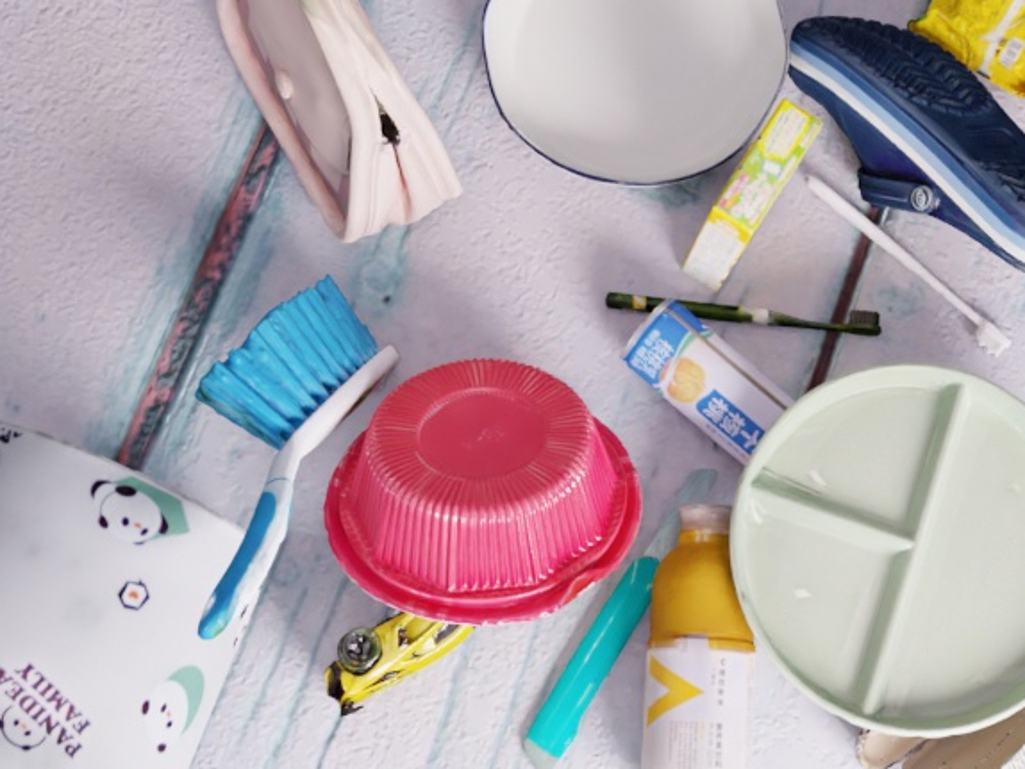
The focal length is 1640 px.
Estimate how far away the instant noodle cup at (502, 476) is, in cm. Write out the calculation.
Endpoints: (324, 498), (640, 498)
Real span ≈ 18.9 cm
Apparent span = 640 − 324 = 316 px
Depth = focal length × real span ÷ apparent span = 1640 × 18.9 ÷ 316 = 98.1 cm
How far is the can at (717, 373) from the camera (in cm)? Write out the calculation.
Endpoints: (640, 324), (766, 432)
Real span ≈ 10.7 cm
Apparent span = √((766 − 640)² + (432 − 324)²) = 166 px
Depth = focal length × real span ÷ apparent span = 1640 × 10.7 ÷ 166 = 105.7 cm
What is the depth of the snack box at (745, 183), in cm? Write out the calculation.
Endpoints: (805, 108), (695, 279)
Real span ≈ 13.0 cm
Apparent span = √((805 − 695)² + (279 − 108)²) = 203 px
Depth = focal length × real span ÷ apparent span = 1640 × 13.0 ÷ 203 = 105.0 cm
